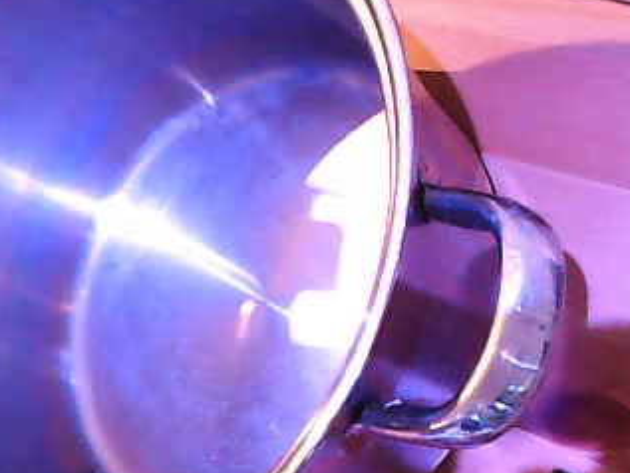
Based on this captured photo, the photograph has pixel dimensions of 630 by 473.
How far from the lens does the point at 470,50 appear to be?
1.216 feet

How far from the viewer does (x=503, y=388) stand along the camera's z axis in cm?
22.2

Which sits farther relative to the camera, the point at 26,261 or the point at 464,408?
the point at 26,261

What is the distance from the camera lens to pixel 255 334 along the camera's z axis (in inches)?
14.93

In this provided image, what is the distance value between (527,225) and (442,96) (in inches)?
5.94

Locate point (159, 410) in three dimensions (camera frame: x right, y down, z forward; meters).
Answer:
(-0.068, 0.076, 0.392)

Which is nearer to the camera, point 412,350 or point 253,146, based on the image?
point 412,350

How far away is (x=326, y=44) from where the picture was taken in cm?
37.2

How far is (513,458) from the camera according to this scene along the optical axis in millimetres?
317

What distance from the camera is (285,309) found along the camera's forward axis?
37.5 centimetres

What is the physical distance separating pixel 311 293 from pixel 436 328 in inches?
4.25

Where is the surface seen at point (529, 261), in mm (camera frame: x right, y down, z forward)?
(53, 6, 226)

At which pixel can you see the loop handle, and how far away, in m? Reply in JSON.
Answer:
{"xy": [495, 324], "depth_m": 0.222}

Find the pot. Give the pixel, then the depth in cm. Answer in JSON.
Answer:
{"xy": [100, 227], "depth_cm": 43.1}

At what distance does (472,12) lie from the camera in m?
0.38

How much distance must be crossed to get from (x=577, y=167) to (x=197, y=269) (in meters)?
0.17

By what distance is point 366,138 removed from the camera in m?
0.38

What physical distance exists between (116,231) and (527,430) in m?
0.22

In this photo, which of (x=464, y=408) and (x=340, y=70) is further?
(x=340, y=70)
